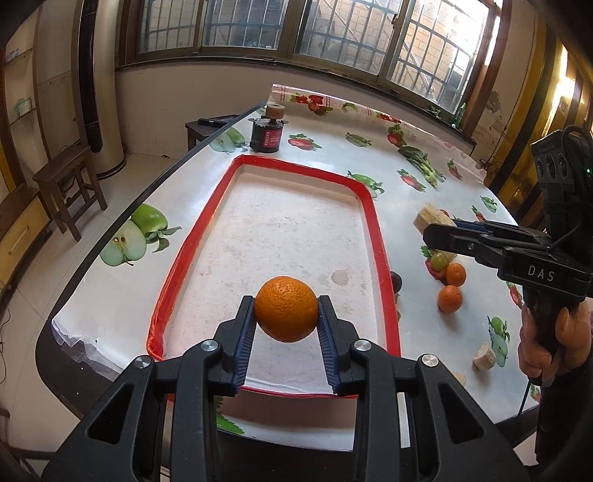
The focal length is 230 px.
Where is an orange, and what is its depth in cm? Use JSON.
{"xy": [286, 308], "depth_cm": 10.5}
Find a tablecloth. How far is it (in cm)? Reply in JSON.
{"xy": [426, 333], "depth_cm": 21.3}
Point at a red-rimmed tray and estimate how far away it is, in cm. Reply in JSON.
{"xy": [371, 207], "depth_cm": 30.6}
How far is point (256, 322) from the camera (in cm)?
11.4
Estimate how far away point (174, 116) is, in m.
1.39
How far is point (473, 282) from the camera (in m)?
0.29
